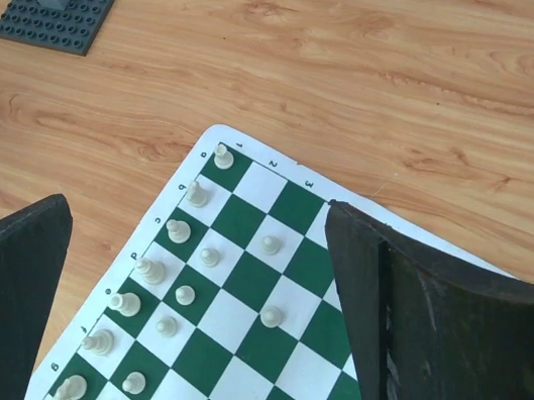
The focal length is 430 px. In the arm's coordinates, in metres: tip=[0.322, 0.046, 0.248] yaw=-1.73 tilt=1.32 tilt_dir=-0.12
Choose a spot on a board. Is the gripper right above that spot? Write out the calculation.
Board: pixel (228, 359)
Spot straight below the gripper: (246, 295)
Gap right in the image ≈ -0.016 m
Gap up in the image ≈ -0.048 m
Image right, in the arm's axes = (cos(yaw), sin(yaw)) = (cos(-1.73), sin(-1.73)) = (-0.159, -0.987)
Image up, in the arm's axes = (-sin(yaw), cos(yaw)) = (0.987, -0.159)
Move = gap right * image right + gap up * image up = -0.016 * (-0.159, -0.987) + (-0.048) * (0.987, -0.159) = (-0.045, 0.023) m
Goal = tip + move = (0.322, 0.046) + (-0.045, 0.023) = (0.277, 0.069) m
Distance to move = sqrt((-0.045)^2 + 0.023^2) = 0.051 m
Lined up (within 0.02 m)? 0.051 >= 0.02, so no
